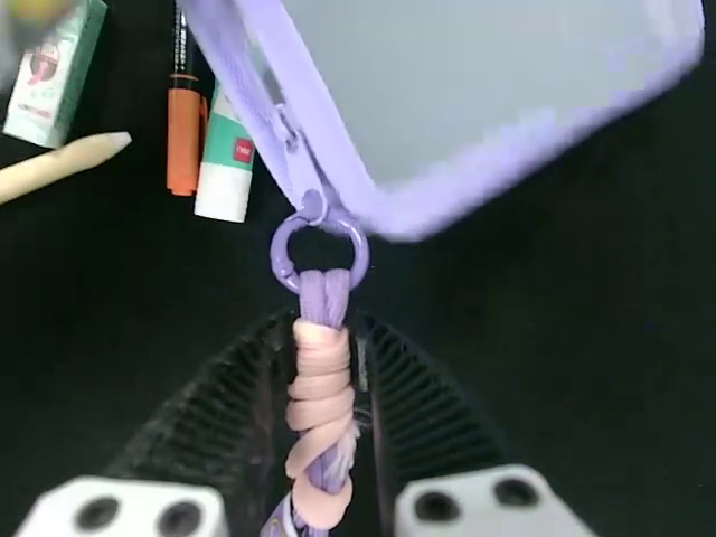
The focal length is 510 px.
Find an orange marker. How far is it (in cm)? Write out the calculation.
Location: (190, 90)
Endpoints: (169, 100), (207, 102)
Size in the image = √((207 − 169)² + (102 − 100)²) = 38 px
Physical size ≈ 1.5 cm
Distance from the camera = focal length × physical size ÷ size in the image = 510 × 1.5 ÷ 38 = 20.1 cm
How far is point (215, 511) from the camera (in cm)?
7.3
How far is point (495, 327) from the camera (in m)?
0.24
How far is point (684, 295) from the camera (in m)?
0.25
